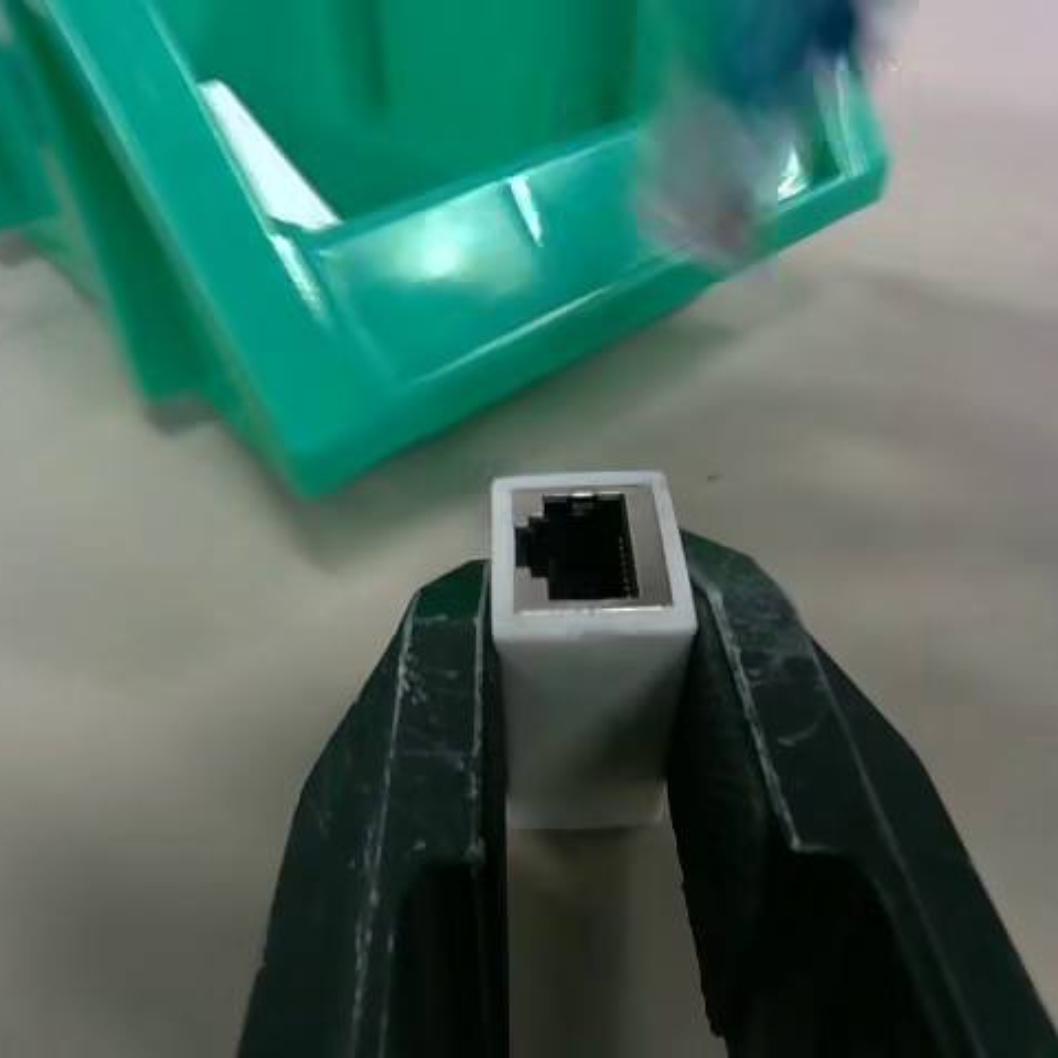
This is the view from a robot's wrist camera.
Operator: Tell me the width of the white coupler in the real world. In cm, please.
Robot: 1.7 cm
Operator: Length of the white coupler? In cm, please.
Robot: 3.8 cm
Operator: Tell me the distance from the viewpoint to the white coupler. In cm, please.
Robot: 7.5 cm
